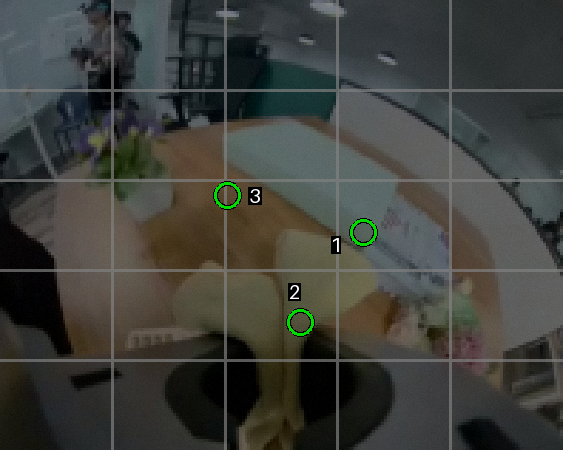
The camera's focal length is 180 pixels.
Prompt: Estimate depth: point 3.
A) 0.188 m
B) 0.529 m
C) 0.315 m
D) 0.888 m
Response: C) 0.315 m

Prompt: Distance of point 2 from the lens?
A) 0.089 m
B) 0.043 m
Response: A) 0.089 m

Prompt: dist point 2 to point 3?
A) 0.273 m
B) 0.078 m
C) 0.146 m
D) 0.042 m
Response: A) 0.273 m

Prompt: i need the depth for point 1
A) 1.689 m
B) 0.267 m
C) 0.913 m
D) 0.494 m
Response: B) 0.267 m

